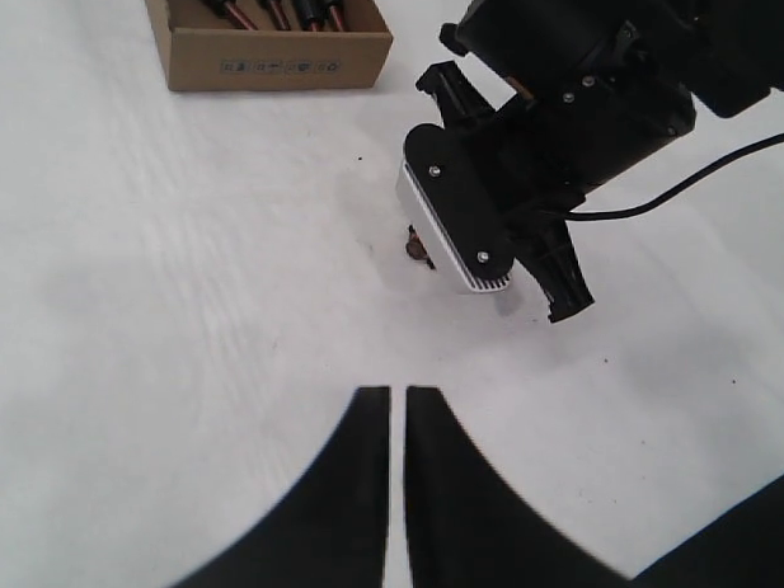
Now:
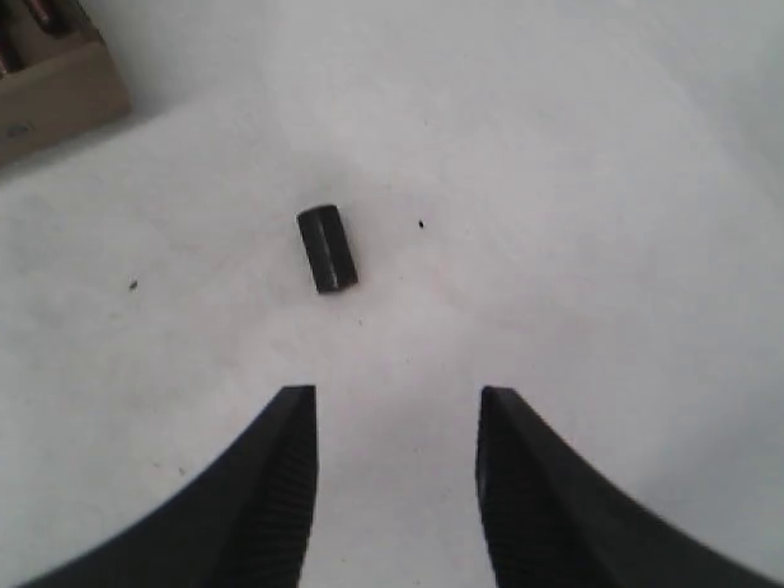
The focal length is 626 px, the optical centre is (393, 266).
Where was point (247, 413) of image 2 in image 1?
[404, 309]
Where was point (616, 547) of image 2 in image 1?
on the gripper
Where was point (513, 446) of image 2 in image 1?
on the gripper
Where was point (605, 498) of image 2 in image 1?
on the gripper
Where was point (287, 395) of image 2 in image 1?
on the gripper
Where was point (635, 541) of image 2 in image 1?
on the gripper
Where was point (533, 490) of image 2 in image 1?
on the gripper
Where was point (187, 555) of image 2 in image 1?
on the gripper
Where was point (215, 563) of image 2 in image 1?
on the gripper
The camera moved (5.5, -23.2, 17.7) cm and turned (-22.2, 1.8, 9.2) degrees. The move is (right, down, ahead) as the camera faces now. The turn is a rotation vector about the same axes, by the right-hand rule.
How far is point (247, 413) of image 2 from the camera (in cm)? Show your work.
Match in image 1: (404, 309)
Lens distortion: small
Corrected for the turn = (404, 309) rotated by (22.2, -1.8, -9.2) degrees = (371, 60)
Shift in y = 60 - 413 = -353 px
Pixels from centre = 60 - 266 = -206 px
Depth = (focal length × move down - pixels from centre × move ahead) / shift = (626 × (-23.2) - (-206) × 17.7) / (-353) = (-14523.2 - (-3646.2)) / (-353) = -10877 / (-353) = 30.8 cm
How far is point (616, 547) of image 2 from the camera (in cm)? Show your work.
Match in image 1: it moves with the camera, so can't triangulate
Depth by eye ≈ 6.8 cm
